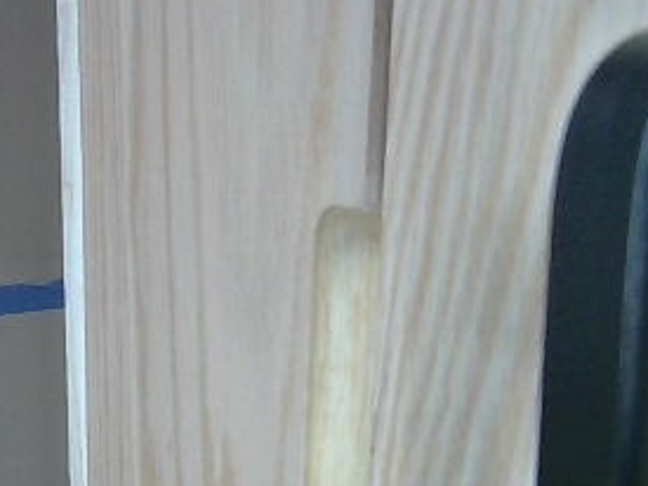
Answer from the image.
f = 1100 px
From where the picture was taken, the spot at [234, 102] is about 0.252 meters away.
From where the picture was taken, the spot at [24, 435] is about 0.357 meters away.
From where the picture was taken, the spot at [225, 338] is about 0.264 meters away.
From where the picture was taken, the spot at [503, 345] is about 0.190 meters away.
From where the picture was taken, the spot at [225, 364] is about 0.266 meters away.
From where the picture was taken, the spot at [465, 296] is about 0.196 meters away.
